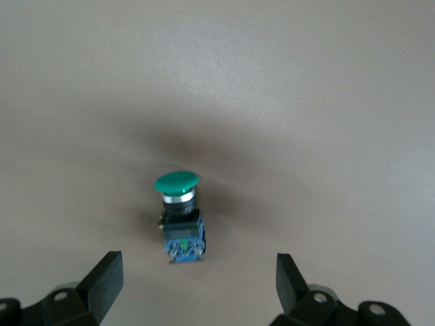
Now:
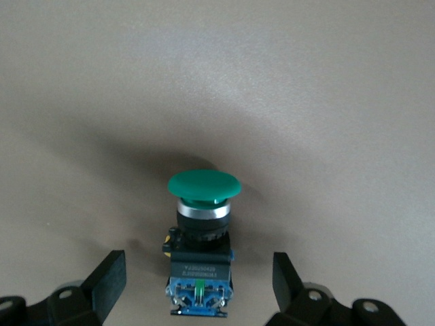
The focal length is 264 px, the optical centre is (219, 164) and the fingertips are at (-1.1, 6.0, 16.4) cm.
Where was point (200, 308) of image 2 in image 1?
[186, 257]
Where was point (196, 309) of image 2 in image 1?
[184, 258]
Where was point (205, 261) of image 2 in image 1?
[183, 227]
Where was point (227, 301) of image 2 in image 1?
[202, 251]
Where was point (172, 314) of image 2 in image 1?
[170, 263]
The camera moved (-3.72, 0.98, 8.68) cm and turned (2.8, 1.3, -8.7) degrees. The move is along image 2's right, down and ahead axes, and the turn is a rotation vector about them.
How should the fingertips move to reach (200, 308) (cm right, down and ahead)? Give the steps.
Same point in image 1: (186, 257)
Lens distortion: small
Without the rotation = (186, 257) rotated by (-2.8, -1.3, 8.7) degrees = (164, 265)
Parallax in y = 265 - 308 = -43 px
Pixels from centre = 265 - 164 = 101 px
Depth = (focal length * move down - pixels from centre * move ahead) / parallax = (264 * 0.98 - 101 * 8.68) / (-43) = (258.72 - 876.68) / (-43) = -617.96 / (-43) = 14.4 cm
Right of the camera ~ -1.1 cm
Down from the camera ~ 8.0 cm
From the fingertips = (right, down, depth) - fingertips = (-1.1, 8.0, 14.4) - (-1.1, 6.0, 16.4) = (0.0, 2.0, -2.0) cm
Between the fingers? maybe
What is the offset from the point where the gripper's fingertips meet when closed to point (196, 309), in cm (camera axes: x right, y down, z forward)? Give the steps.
Same point in image 1: (184, 258)
Lens distortion: small
Without the rotation = (184, 258) rotated by (-2.8, -1.3, 8.7) degrees = (162, 266)
Parallax in y = 266 - 309 = -43 px
Pixels from centre = 266 - 164 = 102 px
Depth = (focal length * move down - pixels from centre * move ahead) / parallax = (264 * 0.98 - 102 * 8.68) / (-43) = (258.72 - 885.36) / (-43) = -626.64 / (-43) = 14.6 cm
Right of the camera = (x - centre x) * depth / focal length = (196 - 219) * 14.6 / 264 = -1.3 cm
Down from the camera = (y - centre y) * depth / focal length = (309 - 164) * 14.6 / 264 = 8.0 cm
From the fingertips = (right, down, depth) - fingertips = (-1.3, 8.0, 14.6) - (-1.1, 6.0, 16.4) = (-0.2, 2.0, -1.8) cm
Between the fingers? no
